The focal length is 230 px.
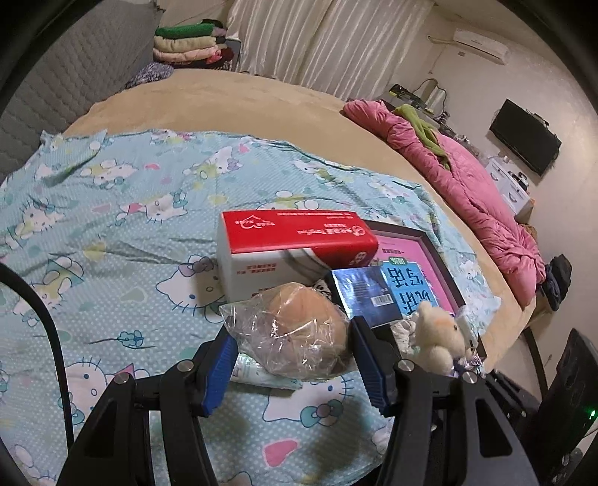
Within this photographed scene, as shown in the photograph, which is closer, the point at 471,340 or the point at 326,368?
the point at 326,368

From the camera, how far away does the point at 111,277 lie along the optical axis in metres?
0.211

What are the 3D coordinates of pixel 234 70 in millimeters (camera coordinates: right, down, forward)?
(-677, -2094, 1790)

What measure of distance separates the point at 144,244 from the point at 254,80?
1.407 m

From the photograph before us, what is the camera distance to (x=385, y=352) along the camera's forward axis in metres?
0.085

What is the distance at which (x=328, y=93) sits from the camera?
92.78 inches

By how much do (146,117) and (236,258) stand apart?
604mm

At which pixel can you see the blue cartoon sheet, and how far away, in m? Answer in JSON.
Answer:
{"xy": [112, 232], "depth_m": 0.233}

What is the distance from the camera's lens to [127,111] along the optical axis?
0.450 m

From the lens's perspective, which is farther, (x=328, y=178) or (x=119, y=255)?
(x=328, y=178)

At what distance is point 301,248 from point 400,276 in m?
0.235

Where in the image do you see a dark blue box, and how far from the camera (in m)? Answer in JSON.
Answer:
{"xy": [366, 292], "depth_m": 0.243}

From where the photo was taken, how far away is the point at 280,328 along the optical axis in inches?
3.68

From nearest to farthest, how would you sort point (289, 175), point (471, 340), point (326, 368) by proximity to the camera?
point (326, 368) → point (471, 340) → point (289, 175)

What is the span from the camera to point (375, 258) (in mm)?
376

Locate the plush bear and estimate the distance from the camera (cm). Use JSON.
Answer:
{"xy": [437, 337], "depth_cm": 13.7}

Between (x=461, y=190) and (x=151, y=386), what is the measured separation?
1059 mm

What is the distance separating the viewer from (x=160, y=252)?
9.98 inches

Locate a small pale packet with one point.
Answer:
(262,374)

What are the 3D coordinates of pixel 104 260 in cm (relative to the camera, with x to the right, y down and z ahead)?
(-24.3, -0.2, 21.6)

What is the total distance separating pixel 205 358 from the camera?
8.0cm
